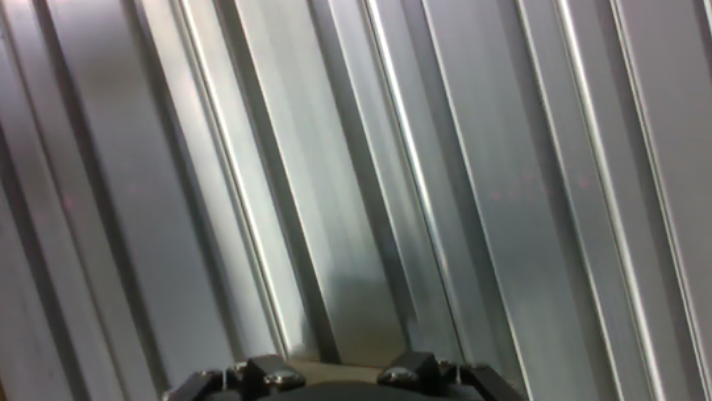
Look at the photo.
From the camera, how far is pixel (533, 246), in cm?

About 27.3 centimeters.

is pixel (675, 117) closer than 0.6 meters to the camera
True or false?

true

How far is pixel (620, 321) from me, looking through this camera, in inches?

The camera is 10.8 inches from pixel (620, 321).

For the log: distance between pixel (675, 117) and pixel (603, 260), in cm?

~7.1 centimeters

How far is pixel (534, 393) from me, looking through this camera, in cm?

Maybe 27.9 centimeters.

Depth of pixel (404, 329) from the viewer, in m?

Somewhere near 0.278 meters.

